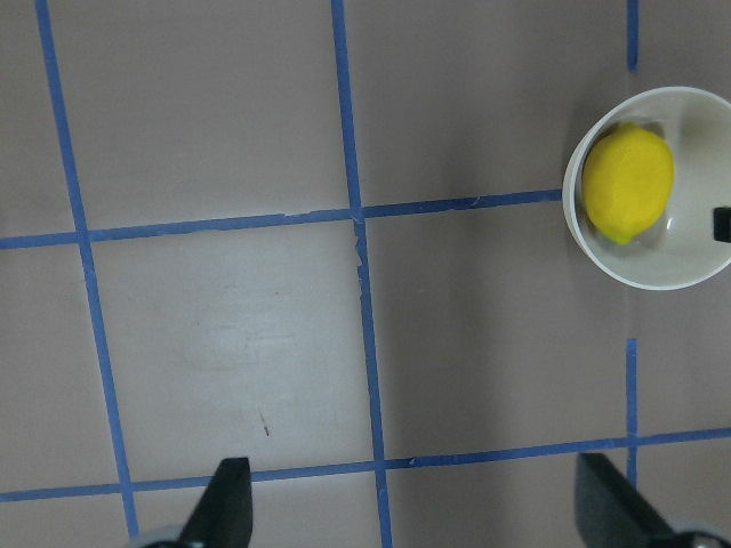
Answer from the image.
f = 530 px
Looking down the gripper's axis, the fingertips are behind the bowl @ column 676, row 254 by 29.4 cm.
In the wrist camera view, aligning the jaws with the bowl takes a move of 24.5 cm to the right and 4.3 cm up.
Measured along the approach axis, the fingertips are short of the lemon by 26.0 cm.
